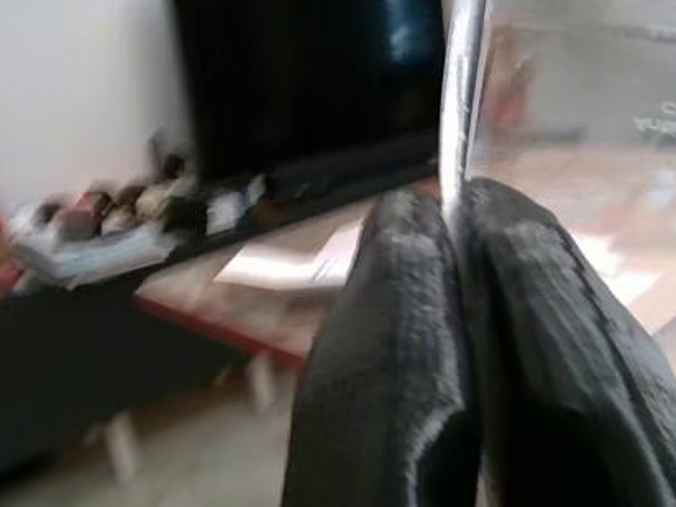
**From the camera, how far is pixel <458, 169>?**
About 0.092 metres.

**Out of pixel <630, 23> and pixel <644, 345>, which one is the farther away?**
Pixel <630, 23>.

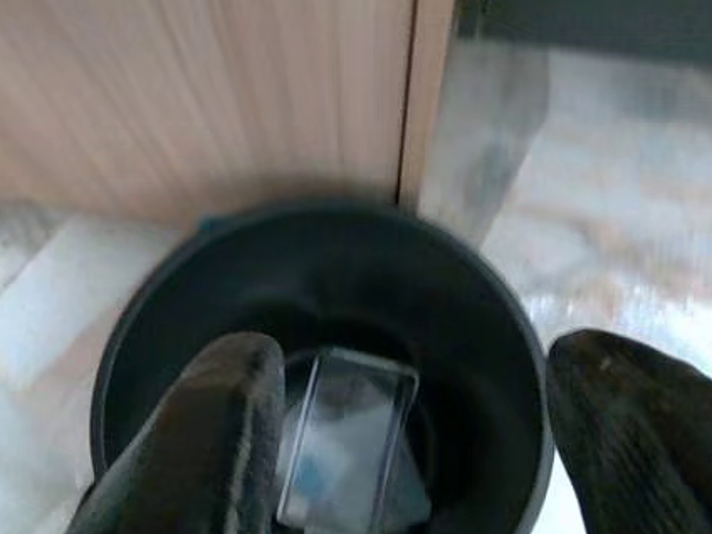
**From the camera, how far is pixel <660, 328>?**
About 0.748 metres.

**Out of pixel <309, 350> and pixel <158, 131>, which one is the farther away?**
Pixel <309, 350>.

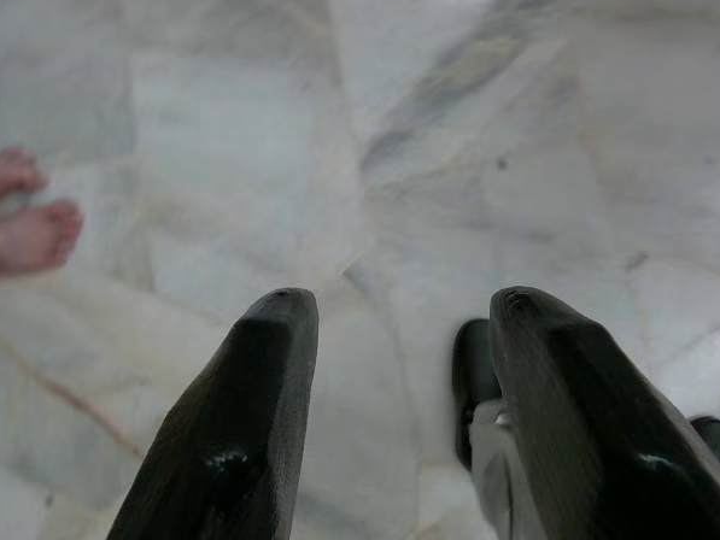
**From the camera, how far is pixel <468, 86>?**
About 0.710 metres.

**Out of pixel <362, 193> and pixel <563, 338>, which one is the farther away?**
Pixel <362, 193>.

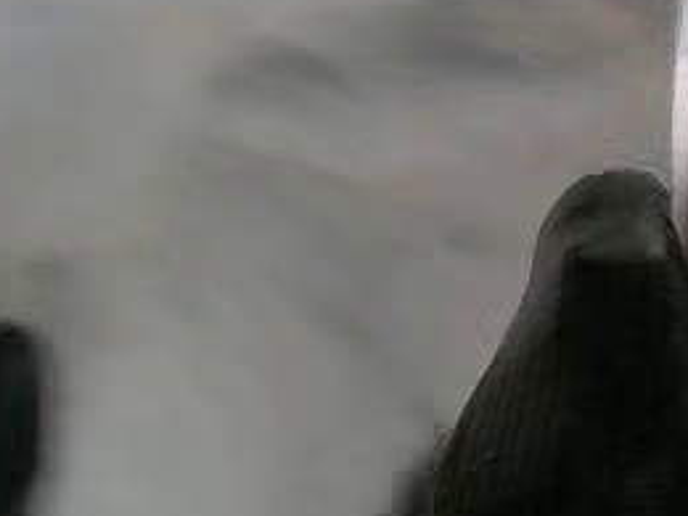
**From the camera, how far is pixel <633, 363>?**
About 0.063 metres.

**Out of pixel <657, 263> and pixel <88, 443>, which one is the farther away?**
Pixel <88, 443>.

